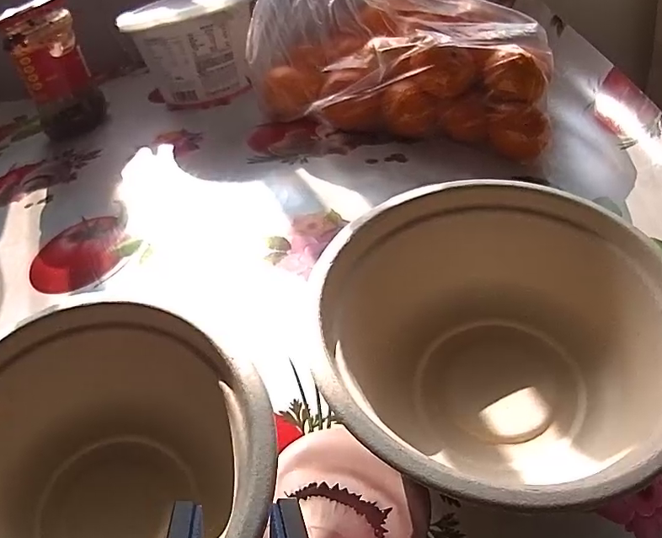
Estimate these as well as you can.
Of pixel (122, 23) and pixel (513, 459), the one nearer the lens is pixel (513, 459).
Pixel (513, 459) lies at a distance from pixel (122, 23) of about 42cm.
Pixel (354, 465) lies at roughly 17cm from the camera.
Checking pixel (344, 487) against pixel (445, 164), the farther from the camera turns out to be pixel (445, 164).
From the viewpoint of this photo, pixel (311, 141) is 35cm away.
Pixel (445, 28) has a depth from the camera of 31cm.
